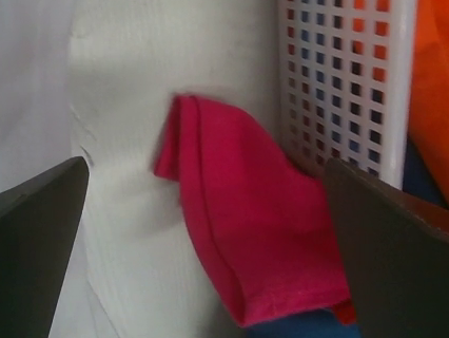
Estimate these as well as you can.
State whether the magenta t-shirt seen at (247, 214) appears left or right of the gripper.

right

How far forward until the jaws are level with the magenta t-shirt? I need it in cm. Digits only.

2.3

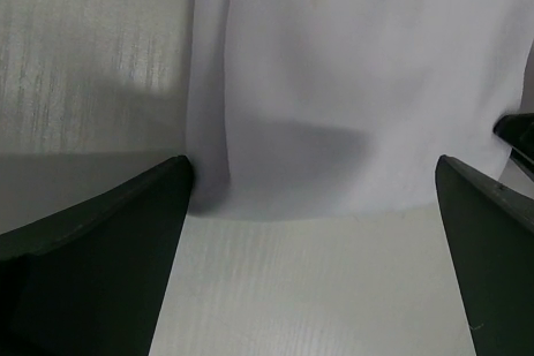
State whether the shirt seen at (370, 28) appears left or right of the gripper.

right

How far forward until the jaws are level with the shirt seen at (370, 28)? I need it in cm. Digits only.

6.8

